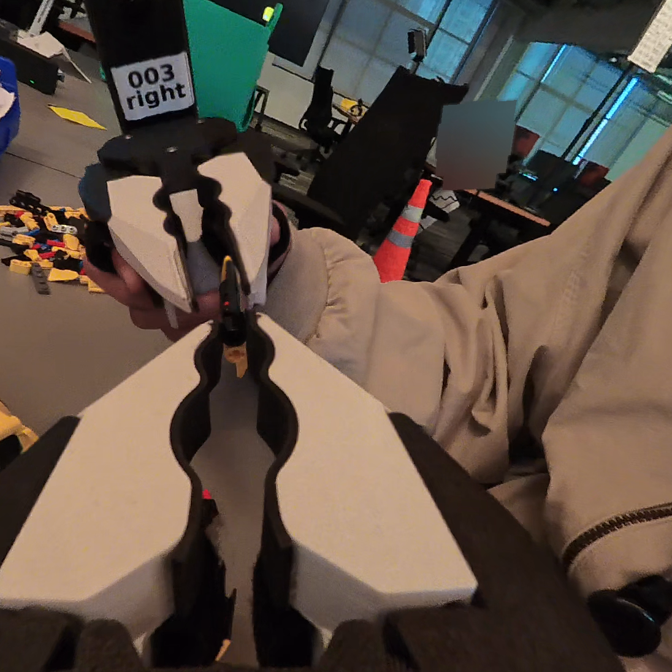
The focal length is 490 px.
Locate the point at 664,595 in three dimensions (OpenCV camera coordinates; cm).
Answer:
(15.0, 12.6, 26.5)

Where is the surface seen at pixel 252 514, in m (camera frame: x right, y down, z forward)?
(-0.053, 0.107, 0.280)

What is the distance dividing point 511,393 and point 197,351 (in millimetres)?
355

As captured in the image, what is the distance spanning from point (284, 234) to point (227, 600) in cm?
19.5

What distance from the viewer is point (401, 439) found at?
0.09m

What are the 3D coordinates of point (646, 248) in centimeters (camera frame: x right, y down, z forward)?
(18.8, -5.3, 36.8)

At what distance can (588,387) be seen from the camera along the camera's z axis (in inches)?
14.05

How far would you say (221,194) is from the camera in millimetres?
203

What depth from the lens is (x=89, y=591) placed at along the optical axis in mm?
57

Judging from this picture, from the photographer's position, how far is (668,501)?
294mm

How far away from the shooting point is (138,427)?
0.280ft

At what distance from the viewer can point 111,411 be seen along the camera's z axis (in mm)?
88

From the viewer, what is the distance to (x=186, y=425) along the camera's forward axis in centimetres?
9.2

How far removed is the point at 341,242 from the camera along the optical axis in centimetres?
37.4
